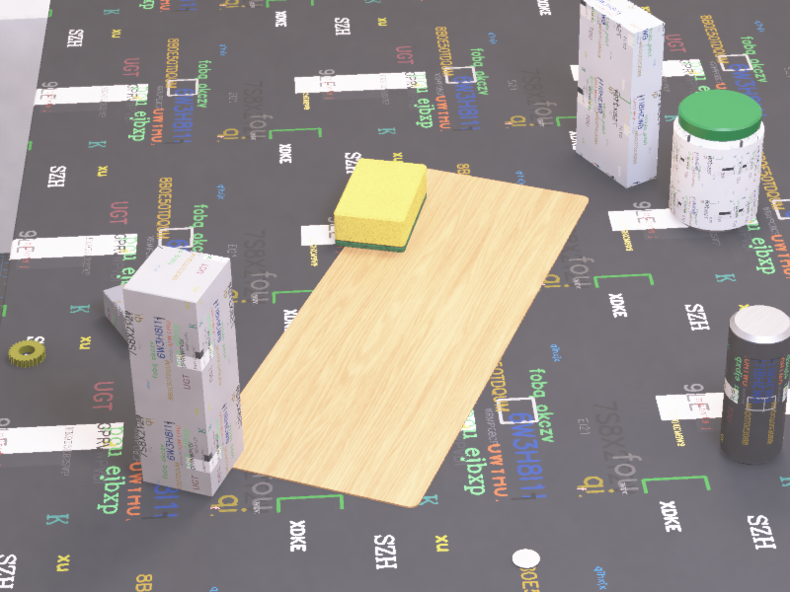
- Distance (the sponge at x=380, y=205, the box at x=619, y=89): 0.27 m
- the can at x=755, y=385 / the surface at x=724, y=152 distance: 0.36 m
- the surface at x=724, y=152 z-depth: 2.12 m
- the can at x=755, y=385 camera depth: 1.83 m
